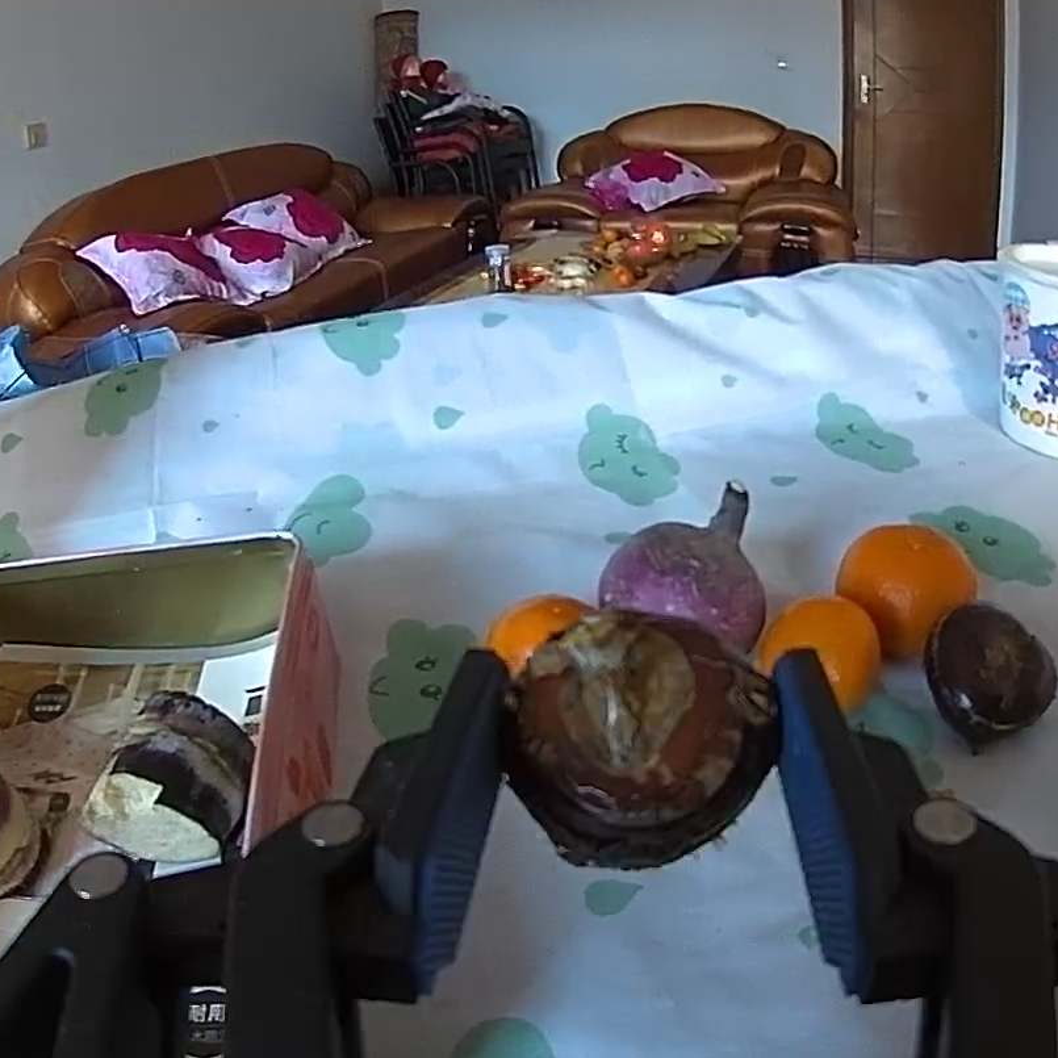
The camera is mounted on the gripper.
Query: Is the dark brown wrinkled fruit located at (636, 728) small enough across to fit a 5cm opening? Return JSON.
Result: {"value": true}
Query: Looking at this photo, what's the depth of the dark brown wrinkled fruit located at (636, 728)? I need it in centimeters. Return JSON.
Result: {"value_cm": 10.2}
